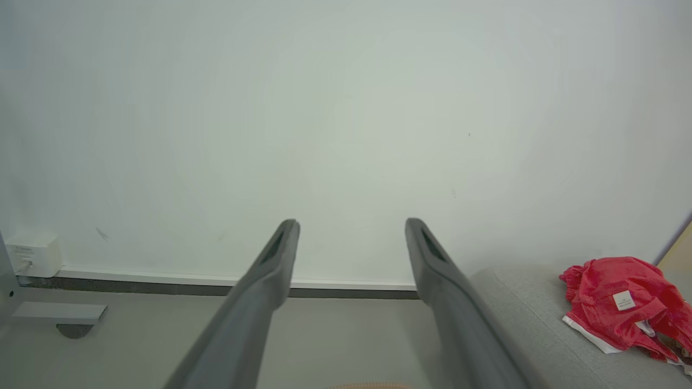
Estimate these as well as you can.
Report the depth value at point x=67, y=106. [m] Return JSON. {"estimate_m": 0.494}
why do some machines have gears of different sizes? different sized gears let a machine trade speed for turning force, or the other way round.
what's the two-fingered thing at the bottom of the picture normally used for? grabbing and holding things
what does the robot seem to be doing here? it's hard to tell, but the open, empty gripper may be getting ready to pick something up.
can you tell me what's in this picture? two dark gripper fingers point toward a plain white wall, with a crumpled red cloth item on a grey padded surface at the right and a white box-like fitting low on the left.
